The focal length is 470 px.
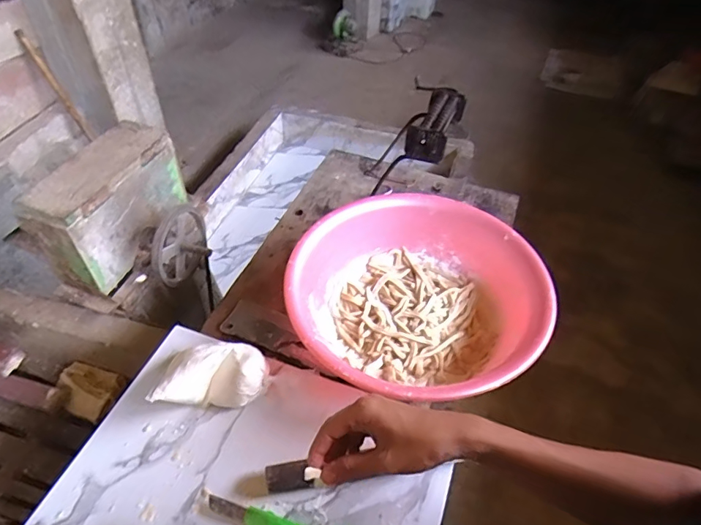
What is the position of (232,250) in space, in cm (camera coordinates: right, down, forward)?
(-53.6, -5.5, 211.6)

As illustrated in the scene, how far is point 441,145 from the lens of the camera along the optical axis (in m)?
0.820

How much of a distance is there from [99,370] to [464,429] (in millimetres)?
1020

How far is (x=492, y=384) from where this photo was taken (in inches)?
24.40

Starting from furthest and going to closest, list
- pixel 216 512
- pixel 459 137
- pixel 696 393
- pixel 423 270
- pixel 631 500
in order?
1. pixel 459 137
2. pixel 696 393
3. pixel 423 270
4. pixel 216 512
5. pixel 631 500

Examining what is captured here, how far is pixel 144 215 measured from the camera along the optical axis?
113.2 cm

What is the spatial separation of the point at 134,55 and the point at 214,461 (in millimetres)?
1688

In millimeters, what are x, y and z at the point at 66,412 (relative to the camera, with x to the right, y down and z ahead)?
(-656, 347, 1078)

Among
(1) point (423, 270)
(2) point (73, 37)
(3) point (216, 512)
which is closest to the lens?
(3) point (216, 512)

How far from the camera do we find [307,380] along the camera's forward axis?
0.721m

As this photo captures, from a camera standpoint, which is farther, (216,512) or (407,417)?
(216,512)

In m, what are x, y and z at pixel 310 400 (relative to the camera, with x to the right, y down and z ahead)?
(-0.060, 0.206, 0.697)

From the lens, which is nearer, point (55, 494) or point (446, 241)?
point (55, 494)

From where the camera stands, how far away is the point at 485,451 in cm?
40.3

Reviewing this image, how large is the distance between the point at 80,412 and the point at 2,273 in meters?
0.844

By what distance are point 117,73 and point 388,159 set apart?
4.042 ft

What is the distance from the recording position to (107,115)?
1.816 m

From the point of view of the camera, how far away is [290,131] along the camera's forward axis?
2652 mm

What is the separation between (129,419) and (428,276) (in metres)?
0.559

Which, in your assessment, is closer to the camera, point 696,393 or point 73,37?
point 73,37

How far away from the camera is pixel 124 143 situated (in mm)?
1068

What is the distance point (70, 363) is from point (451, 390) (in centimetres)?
97.0

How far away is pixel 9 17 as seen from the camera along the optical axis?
5.117 ft
